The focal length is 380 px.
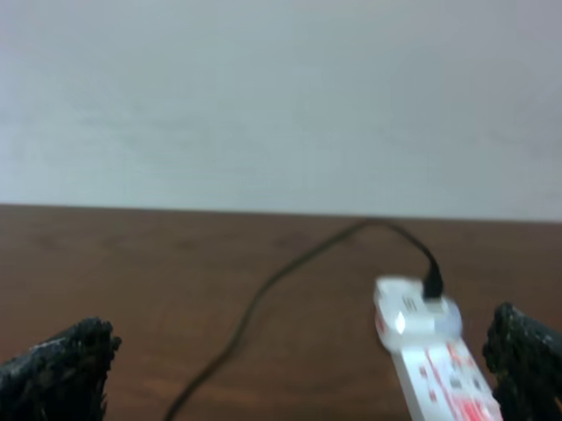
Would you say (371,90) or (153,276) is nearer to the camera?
(153,276)

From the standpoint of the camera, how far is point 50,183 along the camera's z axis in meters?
0.607

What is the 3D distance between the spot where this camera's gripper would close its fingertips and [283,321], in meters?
0.314

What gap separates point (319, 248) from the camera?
52.8cm

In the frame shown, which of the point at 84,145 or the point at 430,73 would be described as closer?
the point at 430,73

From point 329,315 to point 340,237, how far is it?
0.170 m

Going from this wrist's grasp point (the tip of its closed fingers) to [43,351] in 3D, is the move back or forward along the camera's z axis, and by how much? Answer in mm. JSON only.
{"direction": "back", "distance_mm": 19}

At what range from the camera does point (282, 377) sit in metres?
0.333

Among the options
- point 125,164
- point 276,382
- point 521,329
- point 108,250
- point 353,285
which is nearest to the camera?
point 521,329

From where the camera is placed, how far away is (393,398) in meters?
0.314

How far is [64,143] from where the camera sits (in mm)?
579

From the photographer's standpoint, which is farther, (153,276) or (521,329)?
(153,276)

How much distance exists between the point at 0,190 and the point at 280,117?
465mm

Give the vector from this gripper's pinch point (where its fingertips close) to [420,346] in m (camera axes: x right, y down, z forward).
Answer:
(0.118, 0.082, 0.226)

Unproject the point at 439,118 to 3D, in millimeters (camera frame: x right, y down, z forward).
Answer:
(233, -135, 550)

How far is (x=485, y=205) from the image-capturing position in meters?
0.607

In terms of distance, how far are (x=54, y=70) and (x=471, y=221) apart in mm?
667

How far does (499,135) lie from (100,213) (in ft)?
2.082

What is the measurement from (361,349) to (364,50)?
0.385 metres

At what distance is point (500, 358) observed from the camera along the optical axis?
86mm

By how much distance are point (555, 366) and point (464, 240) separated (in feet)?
1.747

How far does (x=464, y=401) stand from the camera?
0.922 feet

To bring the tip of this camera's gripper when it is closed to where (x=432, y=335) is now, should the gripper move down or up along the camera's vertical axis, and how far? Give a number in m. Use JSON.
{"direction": "down", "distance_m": 0.070}

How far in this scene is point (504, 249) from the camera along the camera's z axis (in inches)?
20.86

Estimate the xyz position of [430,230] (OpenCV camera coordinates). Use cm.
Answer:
(22.9, 3.1, 57.8)

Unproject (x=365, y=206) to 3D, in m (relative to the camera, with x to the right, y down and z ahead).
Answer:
(0.138, -0.007, 0.613)

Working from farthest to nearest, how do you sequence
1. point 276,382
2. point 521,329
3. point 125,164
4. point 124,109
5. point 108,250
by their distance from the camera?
point 125,164, point 124,109, point 108,250, point 276,382, point 521,329
